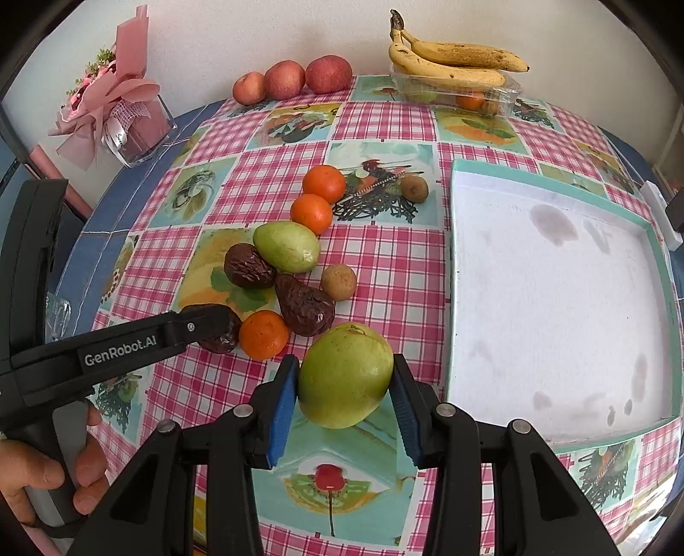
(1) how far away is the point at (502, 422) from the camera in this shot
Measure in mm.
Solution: around 139 mm
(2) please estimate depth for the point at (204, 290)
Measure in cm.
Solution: around 22.4 cm
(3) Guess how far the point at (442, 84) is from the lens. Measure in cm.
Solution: around 23.8 cm
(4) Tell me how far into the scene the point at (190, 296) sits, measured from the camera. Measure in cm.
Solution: around 22.4 cm
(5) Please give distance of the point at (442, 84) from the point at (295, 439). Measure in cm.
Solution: around 41.0 cm
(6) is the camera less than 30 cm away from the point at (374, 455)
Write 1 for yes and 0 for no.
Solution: 1
